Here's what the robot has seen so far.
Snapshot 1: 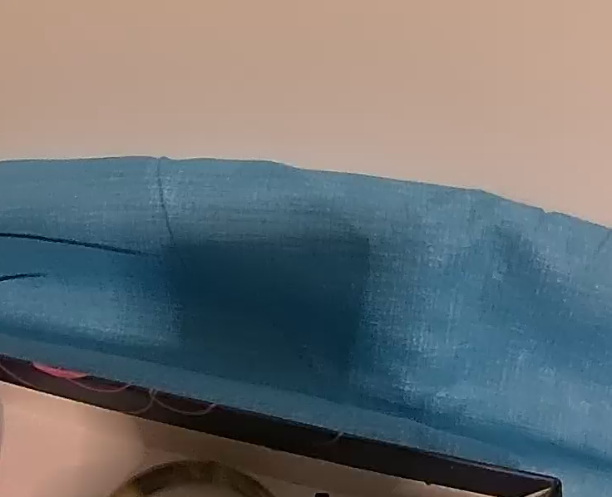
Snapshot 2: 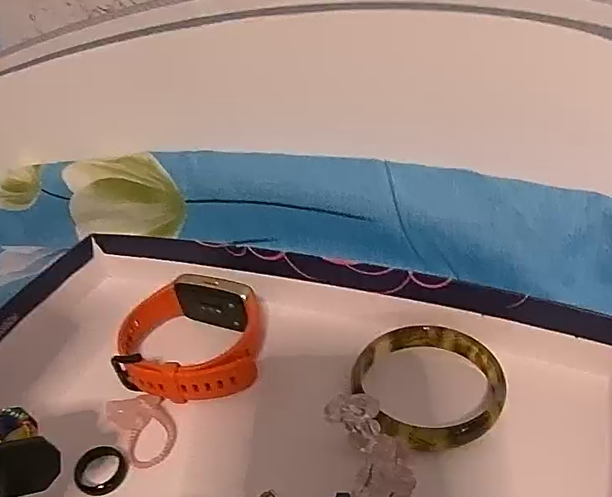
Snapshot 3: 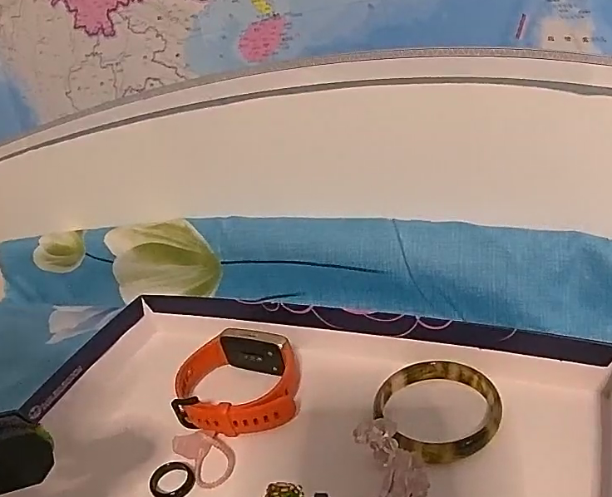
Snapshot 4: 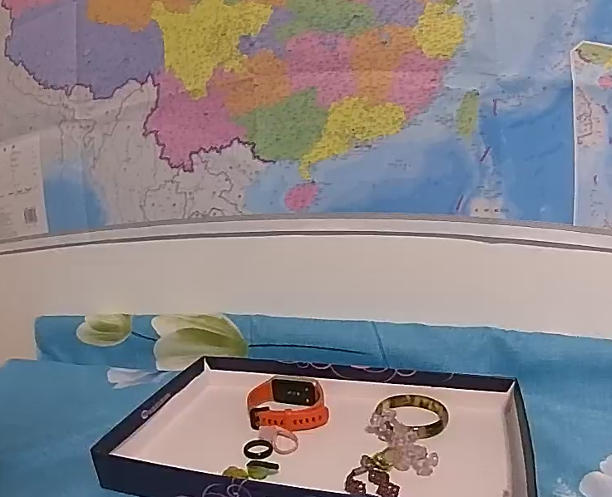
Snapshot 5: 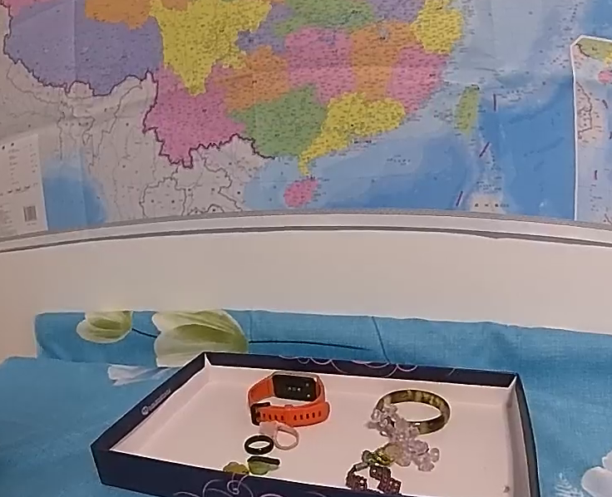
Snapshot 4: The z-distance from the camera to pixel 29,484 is 316 mm.
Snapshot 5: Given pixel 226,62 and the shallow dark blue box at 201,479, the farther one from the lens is pixel 226,62.
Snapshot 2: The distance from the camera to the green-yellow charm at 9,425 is 135 mm.
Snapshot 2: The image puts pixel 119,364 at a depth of 202 mm.
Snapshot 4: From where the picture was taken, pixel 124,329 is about 596 mm away.
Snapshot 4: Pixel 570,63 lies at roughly 435 mm from the camera.
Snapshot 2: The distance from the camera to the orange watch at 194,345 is 230 mm.
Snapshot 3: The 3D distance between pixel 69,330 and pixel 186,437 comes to 192 mm.
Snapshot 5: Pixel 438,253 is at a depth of 502 mm.
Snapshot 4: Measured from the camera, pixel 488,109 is 465 mm away.
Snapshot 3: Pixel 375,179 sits 336 mm from the camera.
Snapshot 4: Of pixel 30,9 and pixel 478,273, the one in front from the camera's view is pixel 478,273.
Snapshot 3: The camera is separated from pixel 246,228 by 380 mm.
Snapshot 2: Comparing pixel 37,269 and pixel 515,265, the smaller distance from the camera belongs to pixel 515,265.
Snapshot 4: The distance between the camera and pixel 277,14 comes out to 505 mm.
